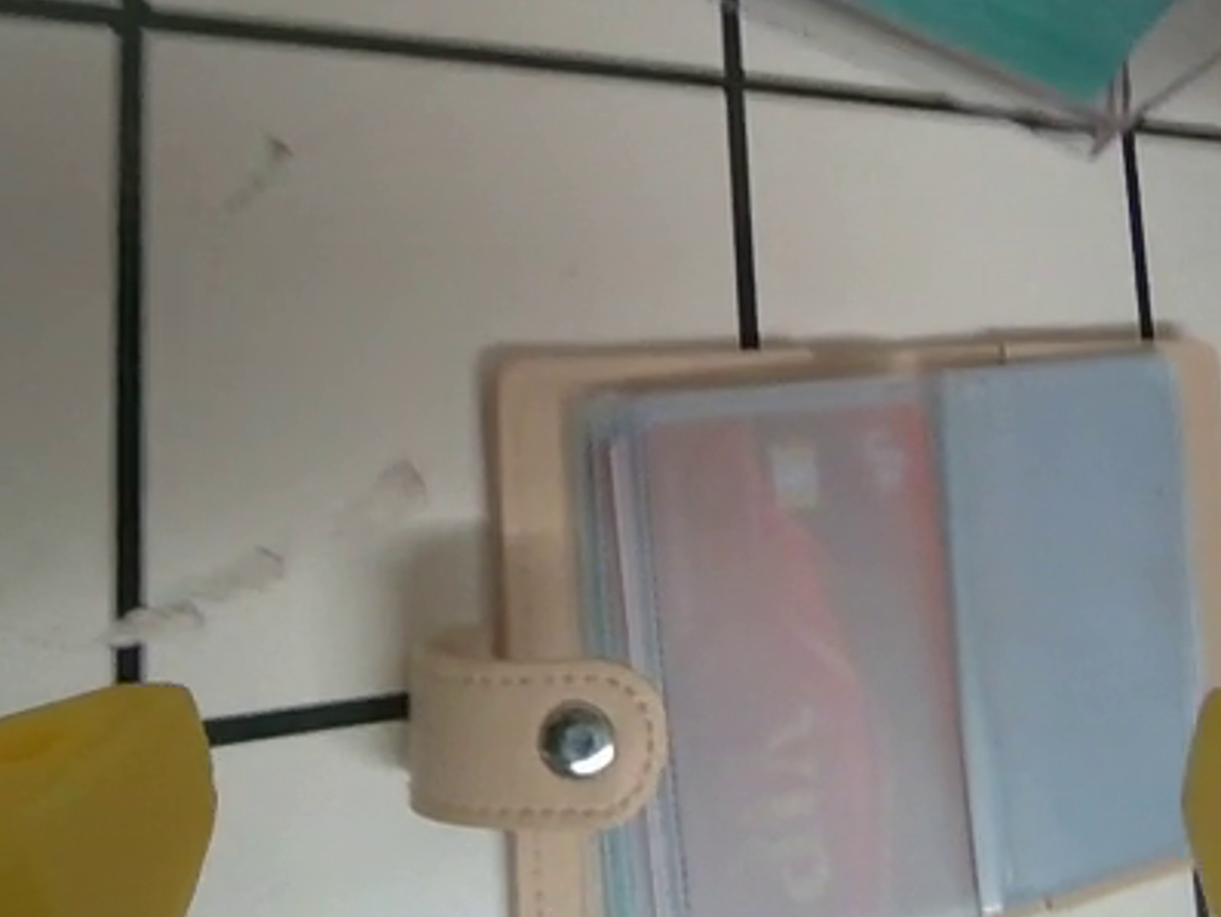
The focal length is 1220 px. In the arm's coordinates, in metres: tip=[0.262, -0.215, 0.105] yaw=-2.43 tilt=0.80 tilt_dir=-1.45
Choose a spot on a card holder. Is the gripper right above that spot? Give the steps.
Card holder: at (535, 737)
Spot straight below the gripper: (367, 639)
Gap right in the image ≈ 0.016 m
Gap up in the image ≈ -0.011 m
Image right, in the arm's axes = (cos(yaw), sin(yaw)) = (cos(-2.43), sin(-2.43)) = (-0.757, -0.653)
Image up, in the arm's axes = (-sin(yaw), cos(yaw)) = (0.653, -0.757)
Move = gap right × image right + gap up × image up = 0.016 × (-0.757, -0.653) + (-0.011) × (0.653, -0.757) = (-0.019, -0.002) m
Target = tip + move = (0.262, -0.215) + (-0.019, -0.002) = (0.243, -0.217) m
Distance to move = √((-0.019)² + (-0.002)²) = 0.019 m
Lined up (within 0.02 m)? 0.019 < 0.02, so yes
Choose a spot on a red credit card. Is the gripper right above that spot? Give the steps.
Red credit card: at (793, 501)
Spot straight below the gripper: (367, 639)
Gap right in the image ≈ 0.068 m
Gap up in the image ≈ 0.021 m
Image right, in the arm's axes = (cos(yaw), sin(yaw)) = (cos(-2.43), sin(-2.43)) = (-0.757, -0.653)
Image up, in the arm's axes = (-sin(yaw), cos(yaw)) = (0.653, -0.757)
Move = gap right × image right + gap up × image up = 0.068 × (-0.757, -0.653) + 0.021 × (0.653, -0.757) = (-0.038, -0.060) m
Target = tip + move = (0.262, -0.215) + (-0.038, -0.060) = (0.224, -0.275) m
Distance to move = √((-0.038)² + (-0.060)²) = 0.071 m
Lined up (within 0.02 m)? 0.071 ≥ 0.02, so no
